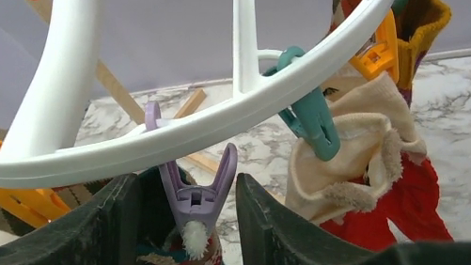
Lining my fingers up with the purple clip at x=200, y=203 takes a sideways move of 0.006 m right.
The purple clip at x=200, y=203 has a depth from the camera of 0.147 m.
